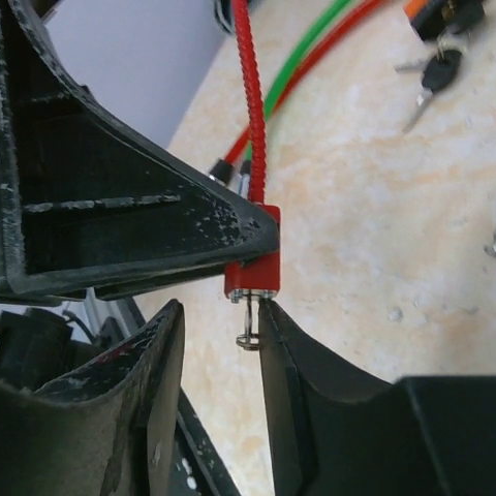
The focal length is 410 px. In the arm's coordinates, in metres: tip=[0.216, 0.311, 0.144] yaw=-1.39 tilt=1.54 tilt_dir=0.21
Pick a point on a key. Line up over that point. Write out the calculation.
Key: pixel (439, 72)
Spot straight below the gripper: (224, 306)
Error right in the picture ≈ 0.088 m
Error up in the picture ≈ 0.187 m
Picture right, in the arm's axes = (cos(yaw), sin(yaw)) = (cos(-1.39), sin(-1.39)) = (0.180, -0.984)
Picture up, in the arm's axes = (-sin(yaw), cos(yaw)) = (0.984, 0.180)
Move = error right × picture right + error up × picture up = 0.088 × (0.180, -0.984) + 0.187 × (0.984, 0.180) = (0.200, -0.053) m
New position = tip + move = (0.216, 0.311) + (0.200, -0.053) = (0.416, 0.258) m
Distance to move = √(0.200² + (-0.053)²) = 0.207 m
Already lined up (within 0.02 m)? 0.207 ≥ 0.02, so no
